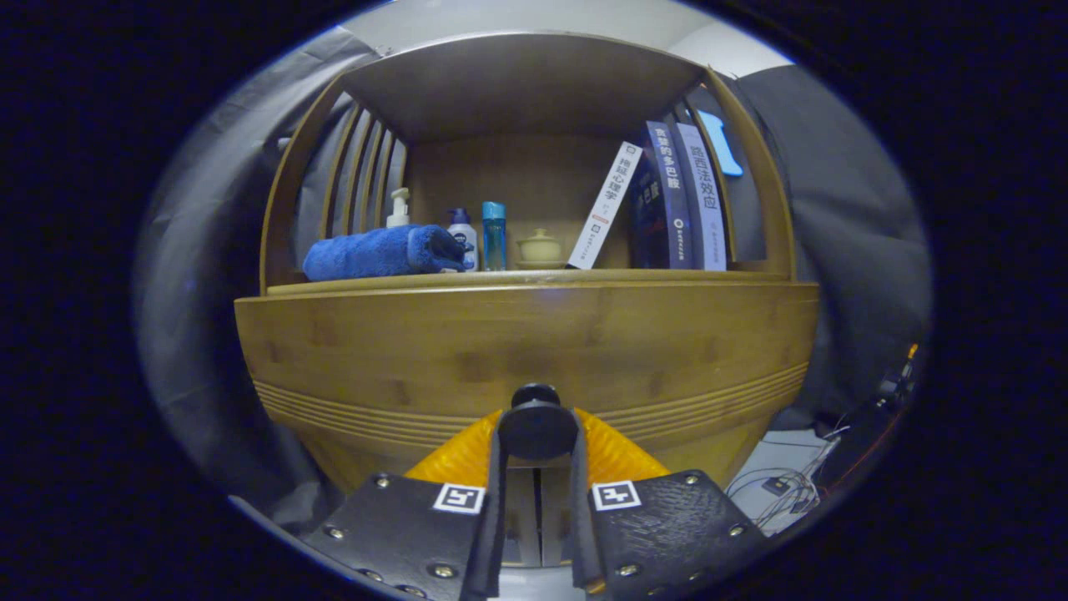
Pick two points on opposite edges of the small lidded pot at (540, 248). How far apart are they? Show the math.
True size ~ 6.6 cm
Opposite edges: (520, 249), (562, 247)
Apparent size = sqrt((562 - 520)**2 + (249 - 247)**2) = 42 px
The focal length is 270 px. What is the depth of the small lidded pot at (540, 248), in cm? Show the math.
Distance from the camera = focal length * true size / apparent size = 270 * 6.6 / 42 = 42.4 cm
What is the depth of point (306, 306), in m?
0.16
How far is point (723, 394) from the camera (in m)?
0.19
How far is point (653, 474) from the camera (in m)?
0.08
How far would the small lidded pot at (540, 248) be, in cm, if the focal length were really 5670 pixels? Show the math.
Distance from the camera = focal length * true size / apparent size = 5670 * 6.6 / 42 = 891.0 cm
